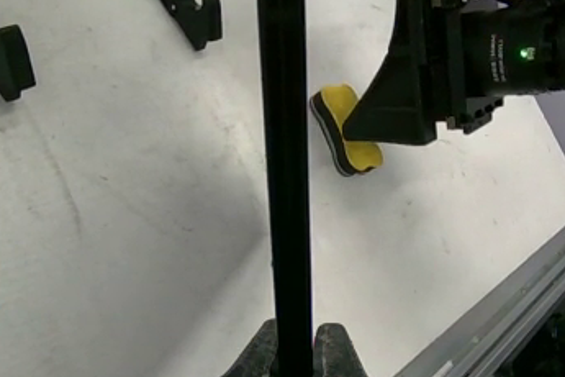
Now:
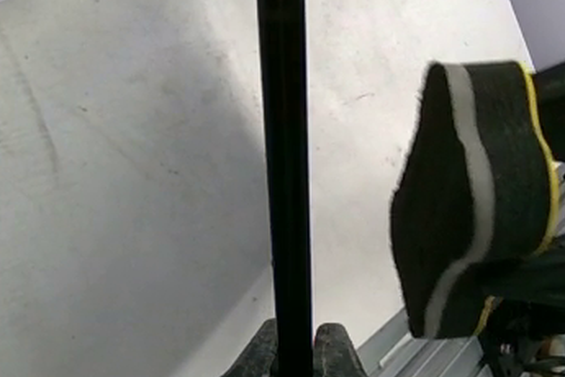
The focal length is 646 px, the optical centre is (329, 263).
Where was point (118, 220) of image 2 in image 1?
[137, 273]
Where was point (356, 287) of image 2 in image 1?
[372, 336]
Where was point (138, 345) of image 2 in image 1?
out of view
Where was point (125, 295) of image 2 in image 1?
[144, 341]
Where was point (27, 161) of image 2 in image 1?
[53, 224]
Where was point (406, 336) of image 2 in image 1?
out of view
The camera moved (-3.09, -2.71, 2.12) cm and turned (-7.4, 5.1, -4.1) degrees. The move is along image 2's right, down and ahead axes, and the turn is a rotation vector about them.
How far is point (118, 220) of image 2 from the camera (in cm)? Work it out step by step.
Match in image 1: (137, 273)
Lens distortion: small
With the camera's turn undone = (137, 273) rotated by (7.4, -5.1, 4.1) degrees = (74, 172)
Disparity in y = 172 - 220 = -48 px
Pixels from centre = 172 - 263 = -91 px
Depth = (focal length * move down - pixels from centre * move ahead) / disparity = (646 * (-2.71) - (-91) * 2.12) / (-48) = (-1750.66 - (-192.92)) / (-48) = -1557.74 / (-48) = 32.5 cm
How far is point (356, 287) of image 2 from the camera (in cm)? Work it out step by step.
Match in image 1: (372, 336)
Lens distortion: small
With the camera's turn undone = (372, 336) rotated by (7.4, -5.1, 4.1) degrees = (312, 253)
Disparity in x = 312 - 356 = -44 px
Pixels from centre = 312 - 329 = -17 px
Depth = (focal length * move right - pixels from centre * move ahead) / disparity = (646 * (-3.09) - (-17) * 2.12) / (-44) = (-1996.14 - (-36.04)) / (-44) = -1960.1 / (-44) = 44.5 cm
